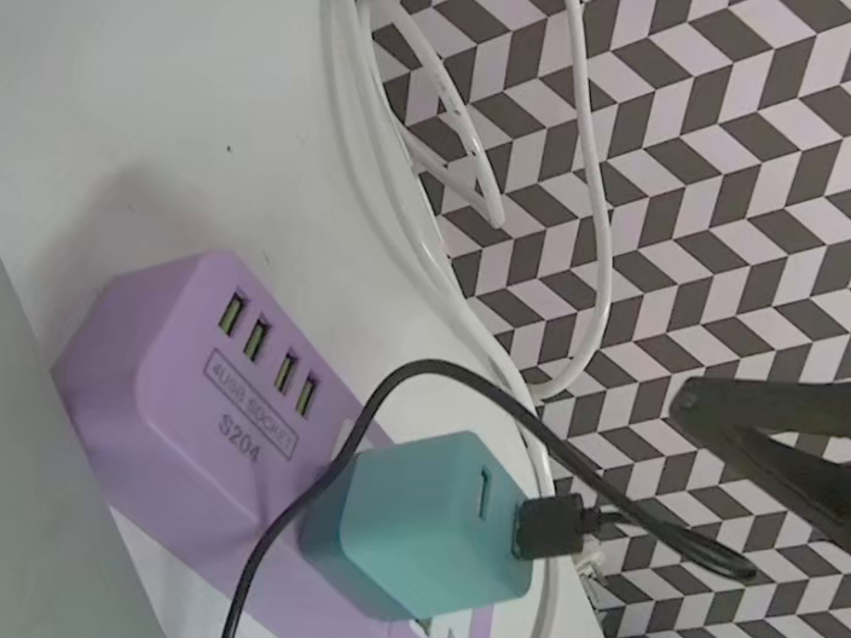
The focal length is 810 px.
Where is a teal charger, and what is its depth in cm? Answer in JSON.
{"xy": [411, 528], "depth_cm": 19.5}
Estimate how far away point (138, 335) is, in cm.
19.1
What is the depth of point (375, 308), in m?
0.354
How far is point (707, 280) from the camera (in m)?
0.458
